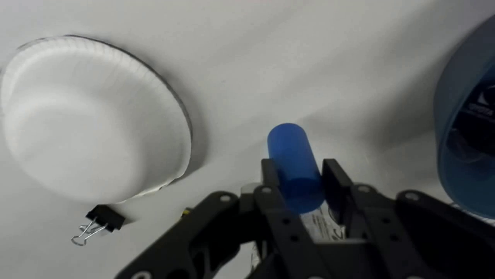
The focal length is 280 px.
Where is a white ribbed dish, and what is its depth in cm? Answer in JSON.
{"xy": [89, 120], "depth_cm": 18.8}
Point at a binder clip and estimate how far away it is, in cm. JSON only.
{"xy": [106, 218], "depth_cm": 29.5}
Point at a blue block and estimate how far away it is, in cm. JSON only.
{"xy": [294, 162], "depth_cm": 16.7}
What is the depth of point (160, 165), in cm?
22.2
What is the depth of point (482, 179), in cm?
22.7
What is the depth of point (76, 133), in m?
0.19
